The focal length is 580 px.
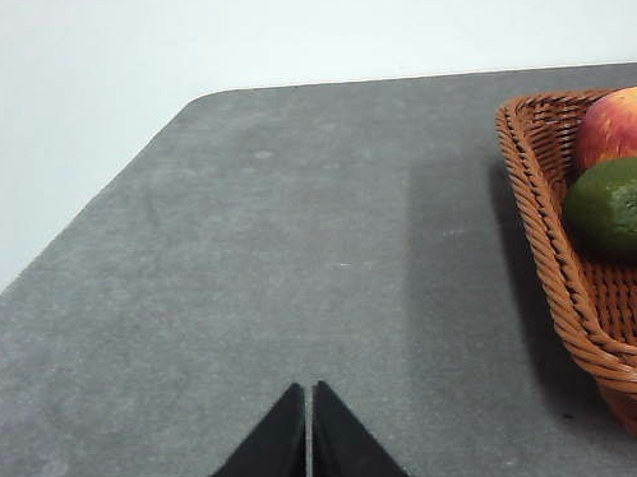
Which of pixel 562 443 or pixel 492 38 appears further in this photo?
pixel 492 38

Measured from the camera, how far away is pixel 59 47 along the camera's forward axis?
29.43 inches

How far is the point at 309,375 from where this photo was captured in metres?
0.291

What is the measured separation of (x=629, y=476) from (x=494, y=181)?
0.266m

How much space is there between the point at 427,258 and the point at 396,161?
158mm

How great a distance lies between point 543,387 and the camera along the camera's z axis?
269mm

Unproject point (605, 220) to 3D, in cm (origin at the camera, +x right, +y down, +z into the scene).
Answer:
(14.7, -0.9, 30.2)

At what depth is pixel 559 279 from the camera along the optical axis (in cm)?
24.2

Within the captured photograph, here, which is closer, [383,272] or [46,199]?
[383,272]

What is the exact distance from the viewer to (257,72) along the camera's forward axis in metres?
0.731

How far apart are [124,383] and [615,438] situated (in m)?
0.233

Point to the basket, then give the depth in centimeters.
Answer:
(607, 300), 30.0 centimeters

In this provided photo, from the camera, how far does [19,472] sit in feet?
0.842

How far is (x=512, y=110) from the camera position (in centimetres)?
40.9

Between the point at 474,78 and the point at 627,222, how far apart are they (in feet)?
1.413

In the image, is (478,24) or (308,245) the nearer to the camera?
(308,245)

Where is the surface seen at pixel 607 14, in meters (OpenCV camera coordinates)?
(0.318, -0.247, 0.657)

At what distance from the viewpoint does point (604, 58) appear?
68.0cm
